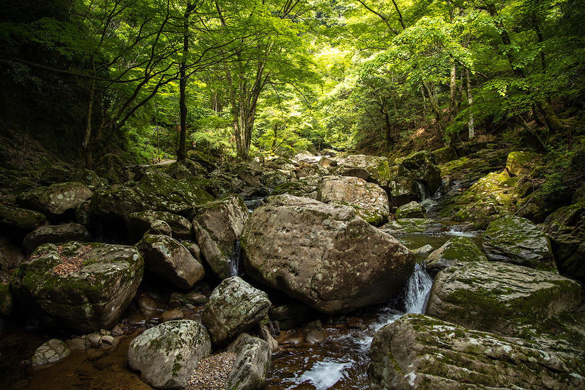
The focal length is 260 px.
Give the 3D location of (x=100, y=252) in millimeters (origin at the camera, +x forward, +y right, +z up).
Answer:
(4562, -3347, -1008)

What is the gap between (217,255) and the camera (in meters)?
5.59

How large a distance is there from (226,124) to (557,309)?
2173cm

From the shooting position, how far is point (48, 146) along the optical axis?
11.5 metres

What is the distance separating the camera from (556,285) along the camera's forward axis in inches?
140

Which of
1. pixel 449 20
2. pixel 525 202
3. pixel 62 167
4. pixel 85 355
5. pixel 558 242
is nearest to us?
pixel 85 355

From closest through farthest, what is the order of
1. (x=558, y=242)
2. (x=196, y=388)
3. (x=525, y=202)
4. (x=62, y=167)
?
(x=196, y=388)
(x=558, y=242)
(x=525, y=202)
(x=62, y=167)

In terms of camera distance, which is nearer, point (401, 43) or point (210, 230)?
point (210, 230)

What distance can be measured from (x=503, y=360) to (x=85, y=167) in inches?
504

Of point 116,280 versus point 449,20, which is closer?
point 116,280

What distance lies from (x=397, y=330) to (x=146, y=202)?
572cm

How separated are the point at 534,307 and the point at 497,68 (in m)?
12.7

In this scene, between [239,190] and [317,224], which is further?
[239,190]

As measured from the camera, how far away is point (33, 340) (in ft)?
12.8

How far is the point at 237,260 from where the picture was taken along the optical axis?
5820 mm

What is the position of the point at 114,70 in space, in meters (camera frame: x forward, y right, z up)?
(12.27, -8.36, 5.82)

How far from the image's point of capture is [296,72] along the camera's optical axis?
1323cm

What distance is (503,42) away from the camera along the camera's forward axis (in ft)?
33.7

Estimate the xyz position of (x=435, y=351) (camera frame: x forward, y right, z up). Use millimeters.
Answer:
(2559, 1395, -1529)

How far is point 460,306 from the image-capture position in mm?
3543

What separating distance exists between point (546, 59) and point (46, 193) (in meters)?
16.1

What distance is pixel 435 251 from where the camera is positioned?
564 centimetres

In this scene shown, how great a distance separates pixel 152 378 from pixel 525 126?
14502mm
